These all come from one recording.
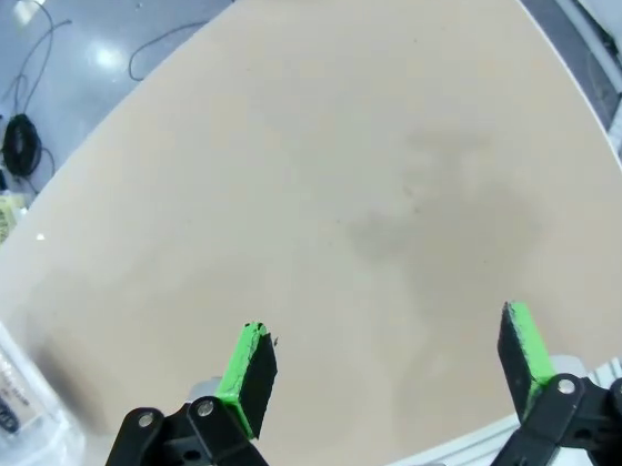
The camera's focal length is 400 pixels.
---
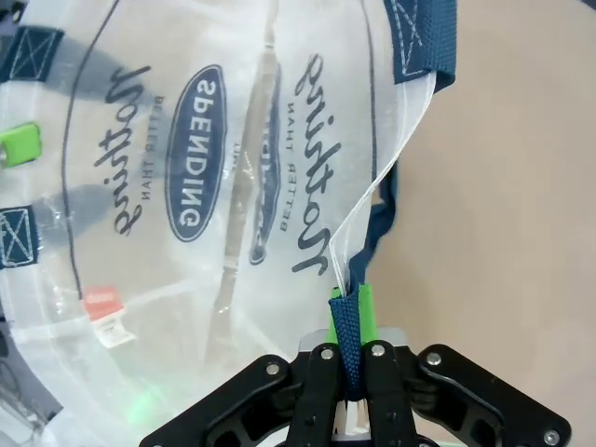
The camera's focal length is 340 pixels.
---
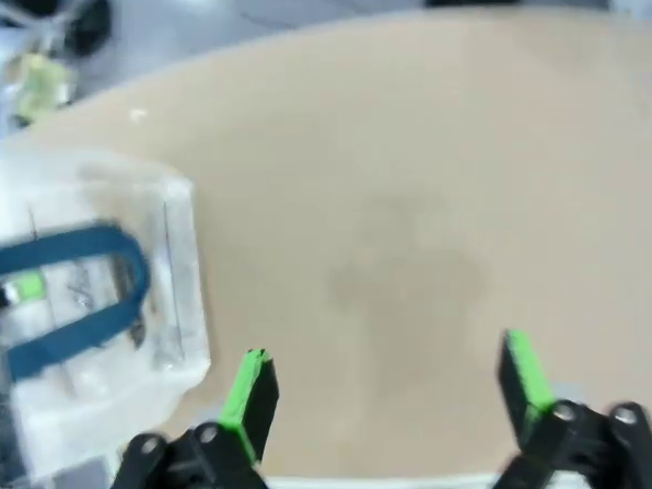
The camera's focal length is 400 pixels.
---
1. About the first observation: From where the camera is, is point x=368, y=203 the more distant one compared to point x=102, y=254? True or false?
False
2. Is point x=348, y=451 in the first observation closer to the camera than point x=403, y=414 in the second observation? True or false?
False
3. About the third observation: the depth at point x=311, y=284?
~48 cm
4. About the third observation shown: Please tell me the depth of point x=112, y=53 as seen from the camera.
~173 cm
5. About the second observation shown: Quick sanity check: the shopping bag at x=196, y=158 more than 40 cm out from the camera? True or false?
False
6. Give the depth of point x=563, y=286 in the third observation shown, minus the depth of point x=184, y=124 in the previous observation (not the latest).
24 cm
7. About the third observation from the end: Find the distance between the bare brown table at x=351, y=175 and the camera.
~44 cm
